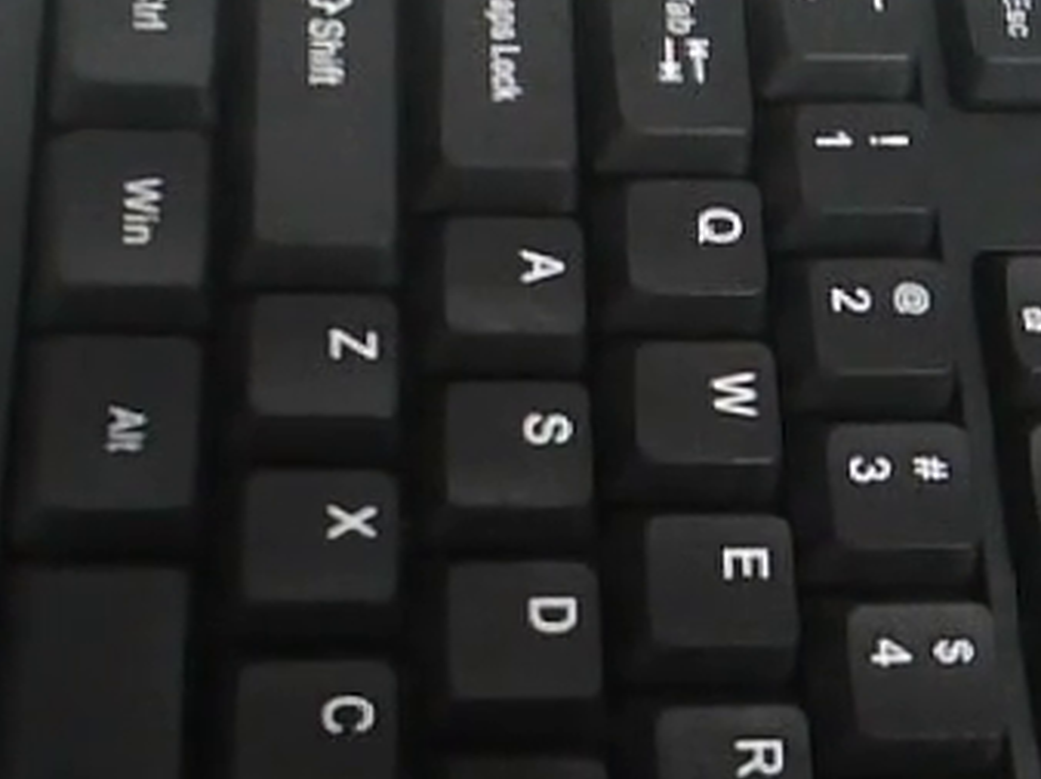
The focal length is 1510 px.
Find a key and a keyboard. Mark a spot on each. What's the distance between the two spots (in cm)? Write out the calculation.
Key: at (124, 204), depth ~ 15.2 cm
Keyboard: at (460, 389), depth ~ 14.8 cm
Difference in the image plane ~ 3.9 cm
Depth difference = 15.2 - 14.8 = 0.4 cm
Straight-line distance = sqrt(difference in the image plane**2 + depth difference**2) = sqrt(3.9**2 + 0.4**2) = 3.9 cm
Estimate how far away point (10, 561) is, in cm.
14.3
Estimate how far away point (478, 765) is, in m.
0.137
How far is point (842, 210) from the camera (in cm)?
15.8
